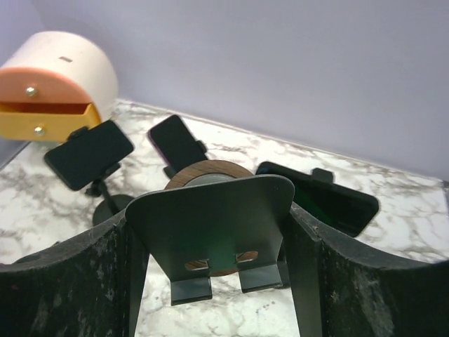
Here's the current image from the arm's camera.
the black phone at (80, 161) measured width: 73 millimetres.
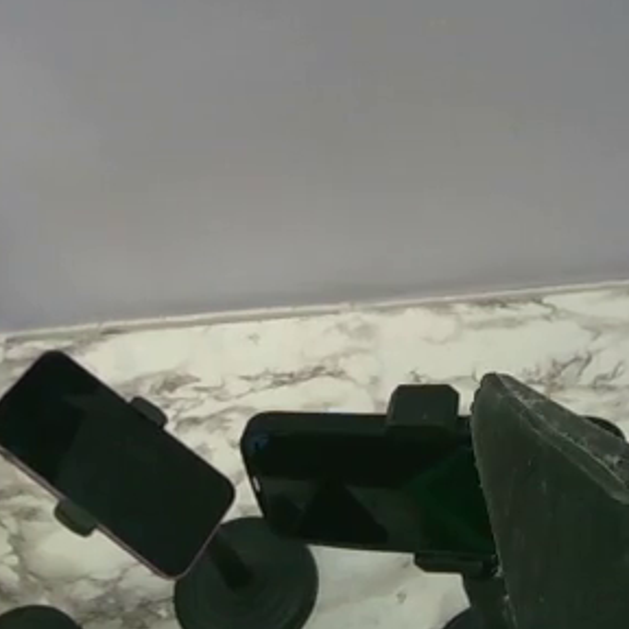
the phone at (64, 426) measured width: 67 millimetres.
